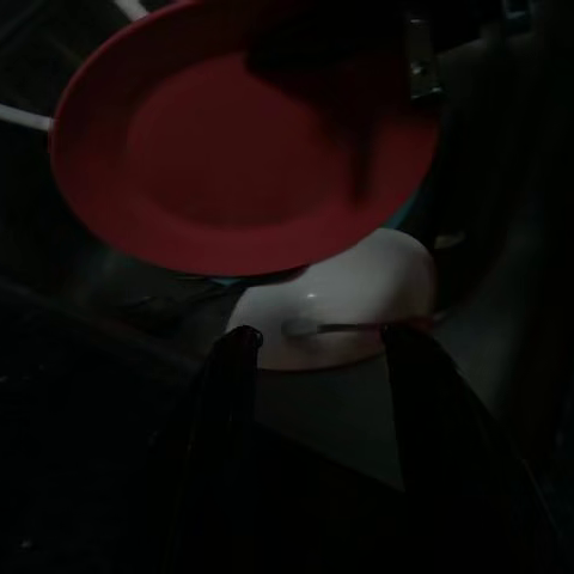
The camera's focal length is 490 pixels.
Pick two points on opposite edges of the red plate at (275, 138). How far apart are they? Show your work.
Real span ≈ 19.1 cm
Edges: (49, 138), (437, 138)
Span in pixels = 437 - 49 = 388 px
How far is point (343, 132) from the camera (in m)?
0.276
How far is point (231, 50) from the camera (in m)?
0.225
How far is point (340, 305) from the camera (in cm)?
31.6
